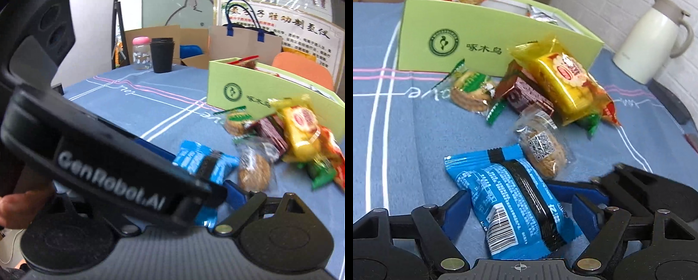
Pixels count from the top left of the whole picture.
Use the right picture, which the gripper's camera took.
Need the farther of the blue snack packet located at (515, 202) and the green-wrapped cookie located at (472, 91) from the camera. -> The green-wrapped cookie
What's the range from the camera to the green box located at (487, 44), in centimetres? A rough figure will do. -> 26cm
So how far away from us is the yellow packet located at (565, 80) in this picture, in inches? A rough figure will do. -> 10in
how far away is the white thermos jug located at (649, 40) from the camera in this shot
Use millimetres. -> 523mm
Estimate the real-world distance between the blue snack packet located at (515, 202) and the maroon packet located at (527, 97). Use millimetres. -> 124mm
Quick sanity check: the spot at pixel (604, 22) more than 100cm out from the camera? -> No
